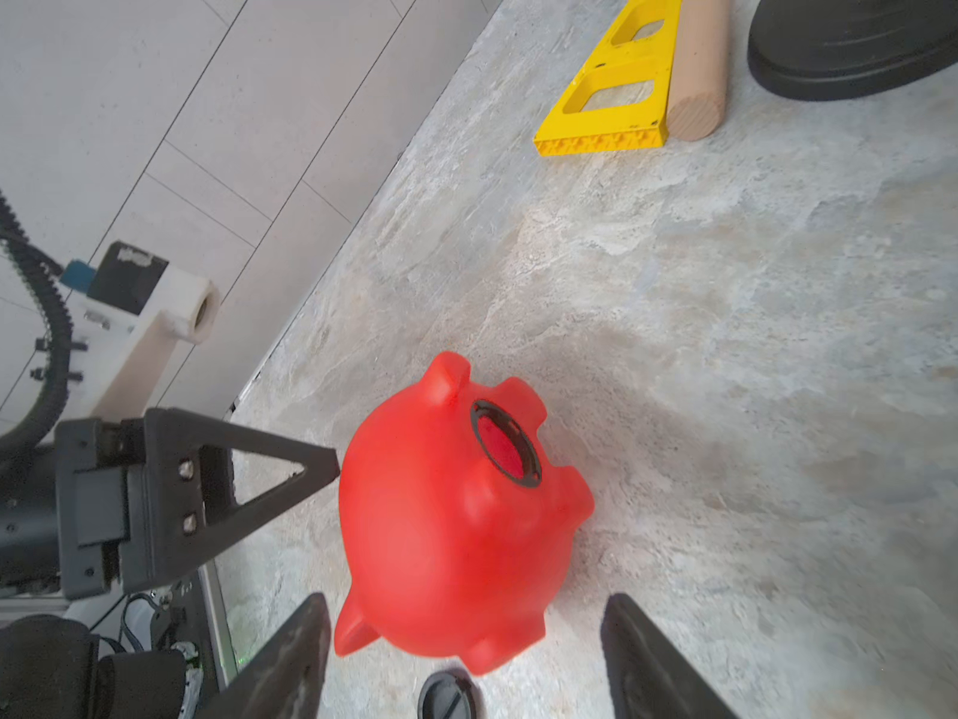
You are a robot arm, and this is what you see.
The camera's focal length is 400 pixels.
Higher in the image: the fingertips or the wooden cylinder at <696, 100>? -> the wooden cylinder at <696, 100>
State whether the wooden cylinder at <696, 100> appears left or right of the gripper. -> right
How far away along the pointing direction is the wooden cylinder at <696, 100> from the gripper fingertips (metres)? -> about 0.216 metres
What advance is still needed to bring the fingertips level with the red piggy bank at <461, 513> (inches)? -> about 1.8 inches
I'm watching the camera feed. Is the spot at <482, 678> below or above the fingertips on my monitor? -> below
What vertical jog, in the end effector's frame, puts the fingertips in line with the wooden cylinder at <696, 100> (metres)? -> up 0.119 metres
